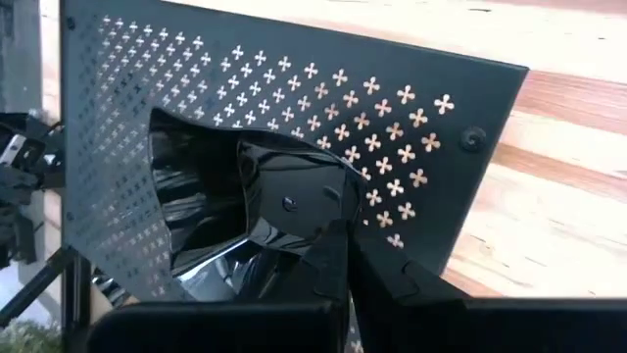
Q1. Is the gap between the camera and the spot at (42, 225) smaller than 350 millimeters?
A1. No.

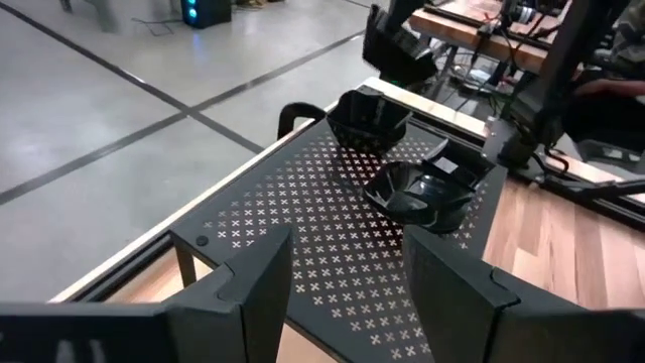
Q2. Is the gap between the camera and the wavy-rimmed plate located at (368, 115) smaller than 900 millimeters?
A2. Yes.

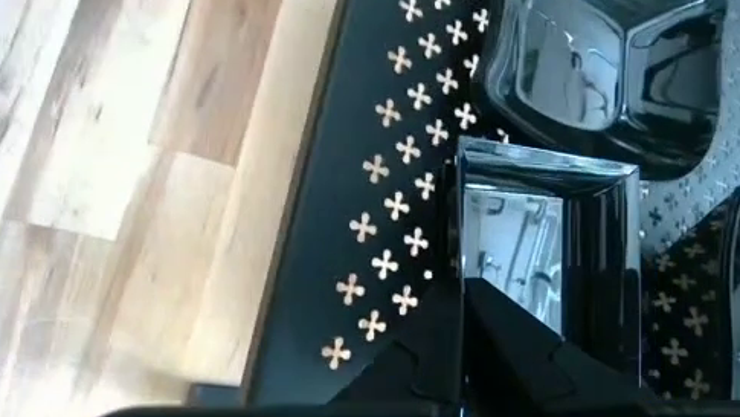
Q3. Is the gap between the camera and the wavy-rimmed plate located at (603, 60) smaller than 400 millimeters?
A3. Yes.

